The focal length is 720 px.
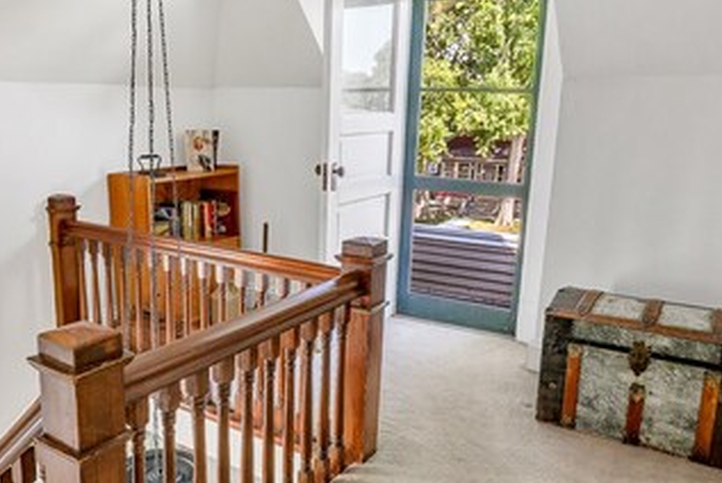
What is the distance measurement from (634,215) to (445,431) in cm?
132

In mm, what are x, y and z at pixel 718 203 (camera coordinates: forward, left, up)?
(3210, -1463, 152)

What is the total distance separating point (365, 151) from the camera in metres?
3.99

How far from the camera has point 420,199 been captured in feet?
14.9

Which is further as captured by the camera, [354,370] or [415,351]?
[415,351]

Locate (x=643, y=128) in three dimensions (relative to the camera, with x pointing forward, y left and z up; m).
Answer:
(3.31, -1.20, 0.48)

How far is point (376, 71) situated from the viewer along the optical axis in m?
4.07

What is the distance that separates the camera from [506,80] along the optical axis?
4.15 metres

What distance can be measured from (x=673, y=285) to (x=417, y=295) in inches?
64.0

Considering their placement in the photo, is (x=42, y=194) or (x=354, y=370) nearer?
(x=354, y=370)

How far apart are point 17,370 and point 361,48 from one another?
8.03ft

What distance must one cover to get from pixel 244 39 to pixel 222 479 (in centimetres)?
272

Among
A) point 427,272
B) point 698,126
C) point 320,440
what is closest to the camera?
point 320,440

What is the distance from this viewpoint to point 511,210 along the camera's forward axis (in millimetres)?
4336

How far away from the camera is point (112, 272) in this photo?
3.33 metres

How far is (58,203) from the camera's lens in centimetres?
337

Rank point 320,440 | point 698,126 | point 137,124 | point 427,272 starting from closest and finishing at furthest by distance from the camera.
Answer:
point 320,440
point 698,126
point 137,124
point 427,272

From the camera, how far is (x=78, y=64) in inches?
135

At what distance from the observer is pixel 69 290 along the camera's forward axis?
350cm

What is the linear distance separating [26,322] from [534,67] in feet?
9.84

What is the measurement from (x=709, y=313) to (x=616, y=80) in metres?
1.07

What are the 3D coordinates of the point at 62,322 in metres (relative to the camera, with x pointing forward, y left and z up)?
(3.52, 1.54, -0.42)

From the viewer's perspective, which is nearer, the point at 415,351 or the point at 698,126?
the point at 698,126
